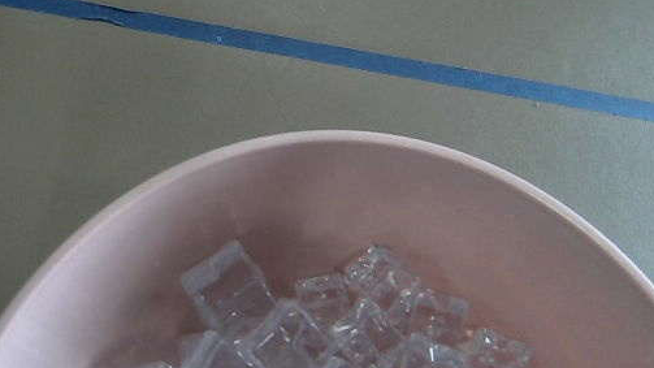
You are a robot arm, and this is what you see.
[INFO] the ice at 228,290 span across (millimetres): 26
